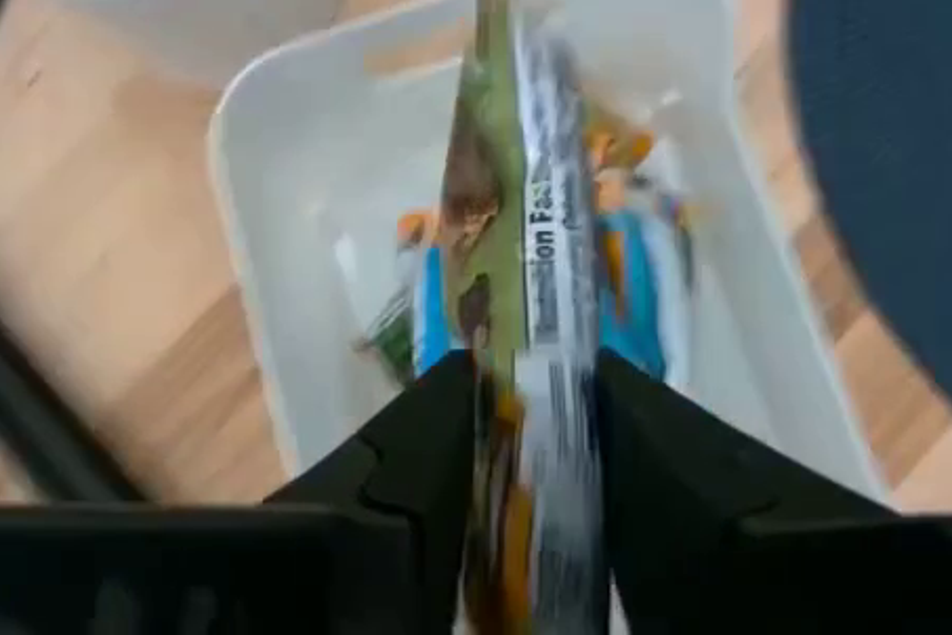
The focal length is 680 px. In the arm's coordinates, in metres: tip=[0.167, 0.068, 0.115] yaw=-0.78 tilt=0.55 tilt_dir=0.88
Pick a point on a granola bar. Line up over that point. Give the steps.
Granola bar: pixel (532, 236)
Going straight down, the gripper lands at: (532, 382)
Gap right in the picture ≈ 0.000 m
Gap up in the picture ≈ 0.020 m
Picture right, in the arm's axes = (cos(yaw), sin(yaw)) = (cos(-0.78), sin(-0.78)) = (0.711, -0.703)
Picture up, in the arm's axes = (-sin(yaw), cos(yaw)) = (0.703, 0.711)
Move = gap right × picture right + gap up × picture up = 0.000 × (0.711, -0.703) + 0.020 × (0.703, 0.711) = (0.014, 0.014) m
Target = tip + move = (0.167, 0.068) + (0.014, 0.014) = (0.181, 0.082) m
Length of the move = √(0.014² + 0.014²) = 0.01980 m
Lined up to begin with (within 0.02 m)? 0.01980 < 0.02, so yes
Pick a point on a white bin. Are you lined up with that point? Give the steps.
White bin: pixel (299, 112)
Going straight down, the gripper lands at: (532, 382)
Gap right in the picture ≈ -0.065 m
Gap up in the picture ≈ 0.082 m
Picture right, in the arm's axes = (cos(yaw), sin(yaw)) = (cos(-0.78), sin(-0.78)) = (0.711, -0.703)
Picture up, in the arm's axes = (-sin(yaw), cos(yaw)) = (0.703, 0.711)
Move = gap right × picture right + gap up × picture up = -0.065 × (0.711, -0.703) + 0.082 × (0.703, 0.711) = (0.011, 0.104) m
Target = tip + move = (0.167, 0.068) + (0.011, 0.104) = (0.178, 0.172) m
Length of the move = √(0.011² + 0.104²) = 0.105 m
Lined up (within 0.02 m)? 0.105 ≥ 0.02, so no
